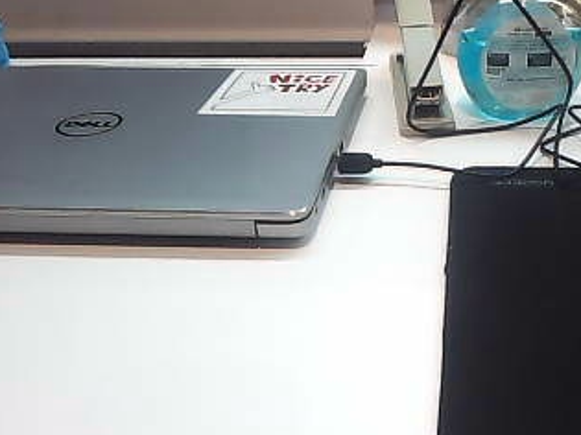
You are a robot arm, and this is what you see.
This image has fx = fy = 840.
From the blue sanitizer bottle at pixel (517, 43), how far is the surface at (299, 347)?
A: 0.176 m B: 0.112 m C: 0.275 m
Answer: C
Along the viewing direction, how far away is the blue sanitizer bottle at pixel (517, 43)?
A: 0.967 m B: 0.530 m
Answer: B
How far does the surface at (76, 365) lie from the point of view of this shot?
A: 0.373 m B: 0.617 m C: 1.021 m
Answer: A
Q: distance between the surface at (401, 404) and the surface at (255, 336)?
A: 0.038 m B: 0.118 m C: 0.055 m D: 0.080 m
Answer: D
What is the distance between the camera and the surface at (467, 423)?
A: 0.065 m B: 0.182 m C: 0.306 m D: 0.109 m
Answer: C
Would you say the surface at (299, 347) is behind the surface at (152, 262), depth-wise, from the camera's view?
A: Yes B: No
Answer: B
